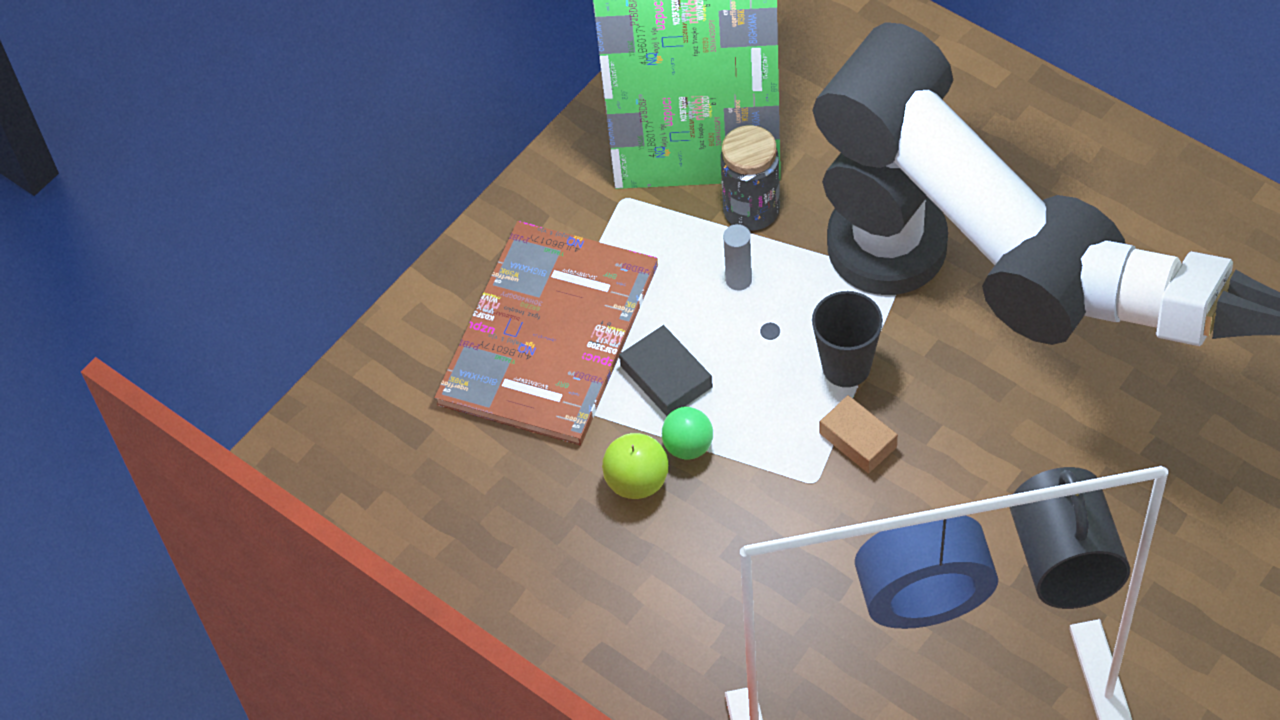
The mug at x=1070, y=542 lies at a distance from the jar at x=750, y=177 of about 0.7 m.
